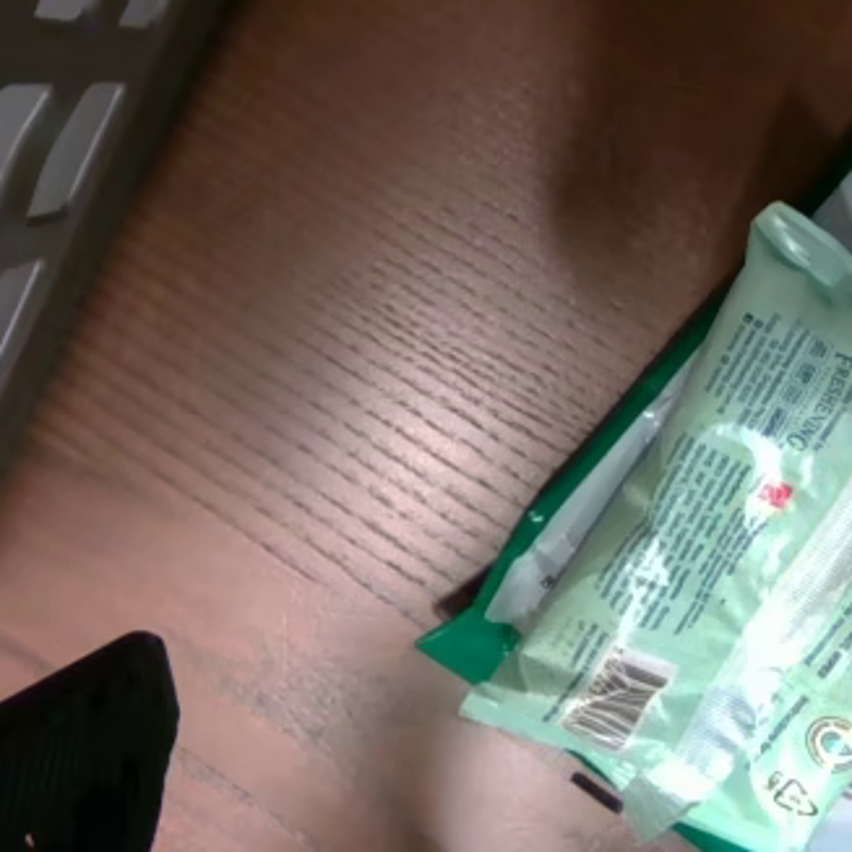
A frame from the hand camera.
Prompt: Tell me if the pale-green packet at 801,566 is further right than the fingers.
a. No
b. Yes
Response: b

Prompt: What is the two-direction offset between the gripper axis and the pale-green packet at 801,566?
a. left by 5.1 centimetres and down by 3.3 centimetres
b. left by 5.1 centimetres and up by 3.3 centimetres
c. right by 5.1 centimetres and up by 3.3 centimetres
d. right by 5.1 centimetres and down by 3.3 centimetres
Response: d

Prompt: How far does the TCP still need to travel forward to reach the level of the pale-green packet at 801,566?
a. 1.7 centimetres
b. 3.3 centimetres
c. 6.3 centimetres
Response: c

